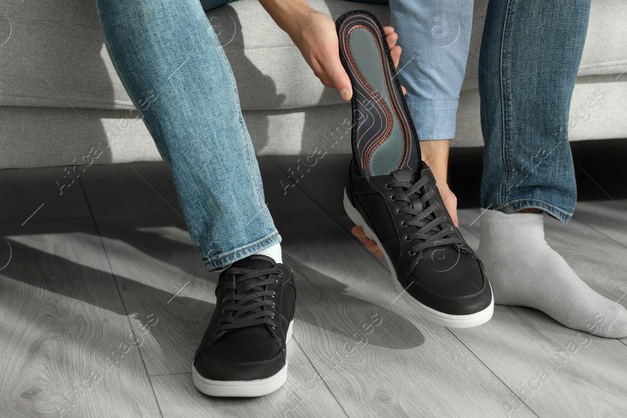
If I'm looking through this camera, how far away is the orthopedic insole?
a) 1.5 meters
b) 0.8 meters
a
